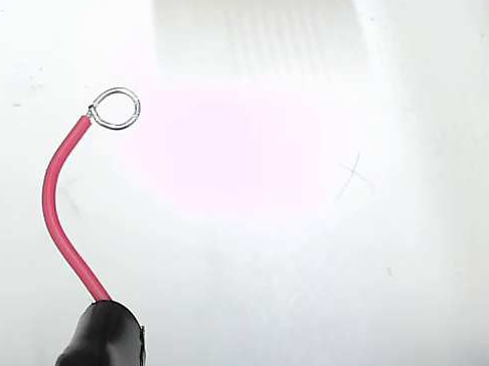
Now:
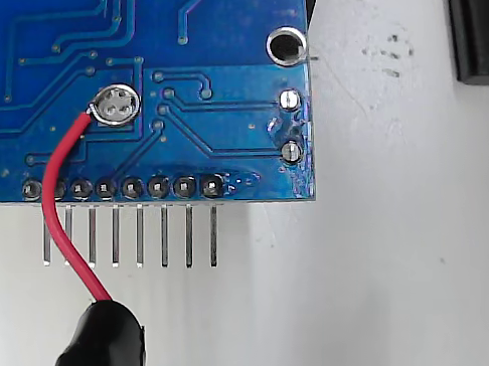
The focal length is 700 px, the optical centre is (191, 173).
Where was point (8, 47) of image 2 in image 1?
out of view
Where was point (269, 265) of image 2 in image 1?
[371, 29]
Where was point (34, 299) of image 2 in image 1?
[202, 49]
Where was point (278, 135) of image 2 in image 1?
out of view
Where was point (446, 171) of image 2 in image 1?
out of view
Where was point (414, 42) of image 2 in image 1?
out of view
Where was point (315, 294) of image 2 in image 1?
[405, 47]
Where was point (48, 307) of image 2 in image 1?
[214, 54]
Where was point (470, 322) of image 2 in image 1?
out of view
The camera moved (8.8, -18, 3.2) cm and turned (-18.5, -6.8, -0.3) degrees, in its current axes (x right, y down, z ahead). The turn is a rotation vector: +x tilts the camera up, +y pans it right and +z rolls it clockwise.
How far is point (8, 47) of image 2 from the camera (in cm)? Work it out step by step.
In image 1: out of view, so can't triangulate
Estimated depth ≈ 14.6 cm
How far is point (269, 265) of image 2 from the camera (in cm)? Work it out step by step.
In image 1: (371, 29)
Lens distortion: too large to triangulate
Estimated depth ≈ 21.3 cm
